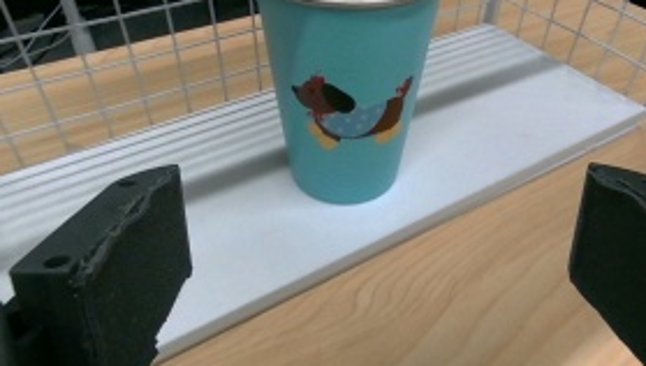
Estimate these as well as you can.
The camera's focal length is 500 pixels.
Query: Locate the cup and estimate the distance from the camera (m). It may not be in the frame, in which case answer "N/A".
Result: (348,70), 0.216 m
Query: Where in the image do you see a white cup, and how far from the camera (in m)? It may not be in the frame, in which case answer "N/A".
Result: N/A
